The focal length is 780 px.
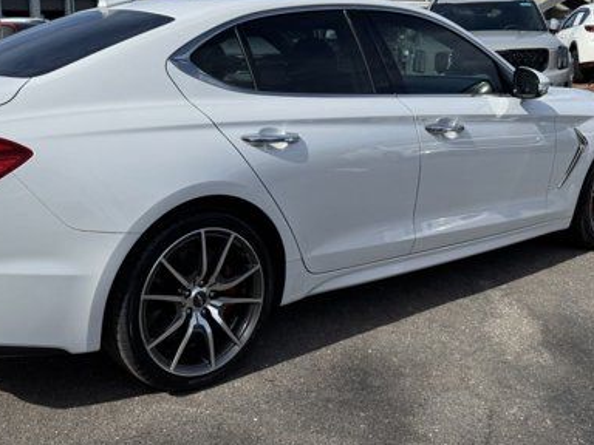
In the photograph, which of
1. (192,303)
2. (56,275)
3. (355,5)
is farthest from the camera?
(355,5)

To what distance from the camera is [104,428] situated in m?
2.98

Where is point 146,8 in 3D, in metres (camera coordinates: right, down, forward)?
(-0.72, -1.02, 3.62)

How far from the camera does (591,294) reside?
4.64 metres

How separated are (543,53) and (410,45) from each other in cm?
669

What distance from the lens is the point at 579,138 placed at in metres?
4.98

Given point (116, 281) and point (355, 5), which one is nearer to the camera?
point (116, 281)

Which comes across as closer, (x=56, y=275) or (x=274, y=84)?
(x=56, y=275)

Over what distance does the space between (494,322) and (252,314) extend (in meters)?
1.42

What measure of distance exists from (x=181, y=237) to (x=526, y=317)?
209 centimetres

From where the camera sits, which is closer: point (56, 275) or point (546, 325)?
point (56, 275)

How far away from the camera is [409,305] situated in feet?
14.3

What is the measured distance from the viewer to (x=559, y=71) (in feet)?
34.0

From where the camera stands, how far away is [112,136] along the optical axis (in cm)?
284

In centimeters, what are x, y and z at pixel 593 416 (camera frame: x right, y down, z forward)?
(118, 77, 325)

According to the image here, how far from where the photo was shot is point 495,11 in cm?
1161

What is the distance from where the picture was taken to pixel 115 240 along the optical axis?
2.83 meters

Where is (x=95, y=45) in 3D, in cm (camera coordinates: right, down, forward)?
(-84, -74, 316)

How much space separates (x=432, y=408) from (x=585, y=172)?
251cm

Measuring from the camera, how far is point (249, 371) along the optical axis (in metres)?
3.51

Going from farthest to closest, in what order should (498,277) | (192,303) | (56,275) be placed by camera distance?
(498,277), (192,303), (56,275)

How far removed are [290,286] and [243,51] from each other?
108 centimetres

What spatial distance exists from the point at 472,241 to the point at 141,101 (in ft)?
7.16
